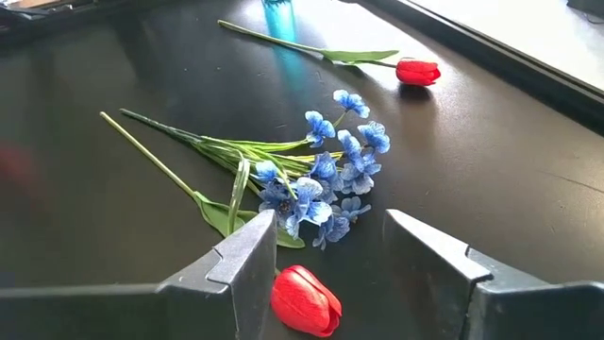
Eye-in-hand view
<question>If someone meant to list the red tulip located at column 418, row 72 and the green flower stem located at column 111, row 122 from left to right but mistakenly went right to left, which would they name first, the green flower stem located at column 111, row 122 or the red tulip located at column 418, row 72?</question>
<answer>the red tulip</answer>
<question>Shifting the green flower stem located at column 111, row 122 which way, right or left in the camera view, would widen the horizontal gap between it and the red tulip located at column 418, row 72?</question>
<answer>left</answer>
